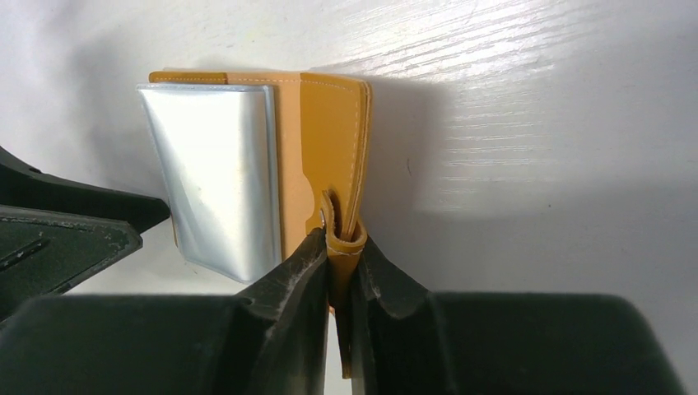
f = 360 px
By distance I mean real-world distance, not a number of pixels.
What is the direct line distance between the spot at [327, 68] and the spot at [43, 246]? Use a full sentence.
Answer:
Measured point to point, the spot at [327, 68] and the spot at [43, 246] are 15.3 cm apart.
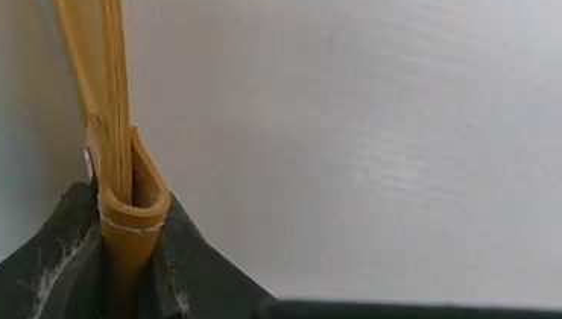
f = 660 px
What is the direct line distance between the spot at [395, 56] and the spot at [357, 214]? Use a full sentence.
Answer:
Measured point to point, the spot at [395, 56] and the spot at [357, 214] are 4.7 cm apart.
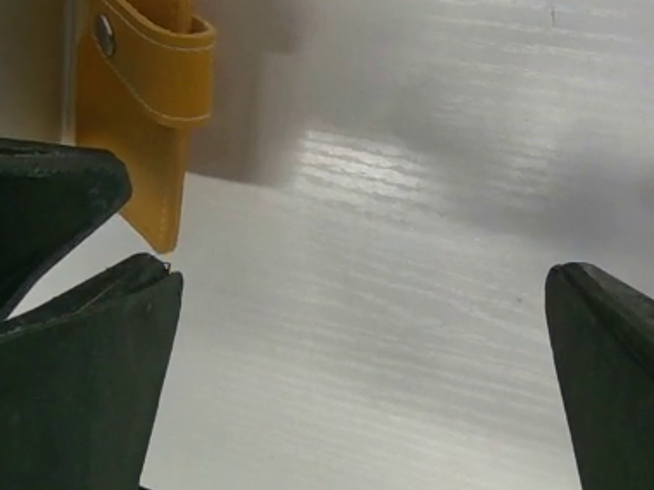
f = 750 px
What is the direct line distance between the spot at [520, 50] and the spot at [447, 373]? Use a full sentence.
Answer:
Measured point to point, the spot at [520, 50] and the spot at [447, 373] are 9.4 cm apart.
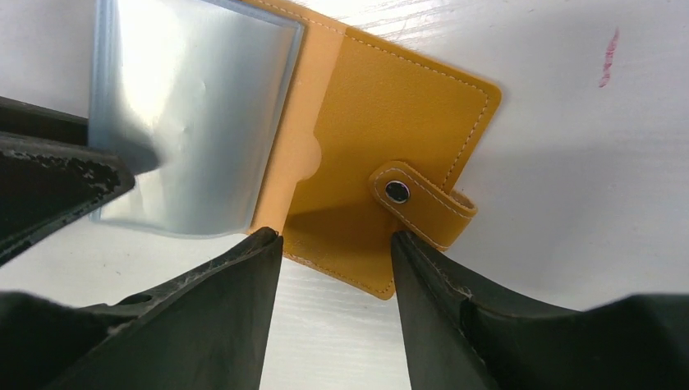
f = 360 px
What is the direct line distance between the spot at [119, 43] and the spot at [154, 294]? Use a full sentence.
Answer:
Measured point to point, the spot at [119, 43] and the spot at [154, 294] are 10.0 cm apart.
